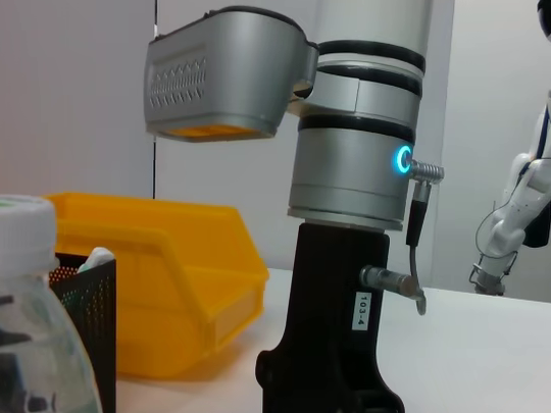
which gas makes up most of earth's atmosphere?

nitrogen

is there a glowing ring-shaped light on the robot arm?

yes, there's a small glowing blue ring on the arm.

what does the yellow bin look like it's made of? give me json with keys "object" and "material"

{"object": "yellow bin", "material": "plastic"}

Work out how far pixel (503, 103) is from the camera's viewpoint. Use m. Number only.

2.4

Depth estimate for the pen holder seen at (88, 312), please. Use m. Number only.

0.4

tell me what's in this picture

a silver and black robot arm stands over a white surface, with a yellow bin, a black mesh holder and a clear bottle with a white cap on the left, and another white robot arm in the background.

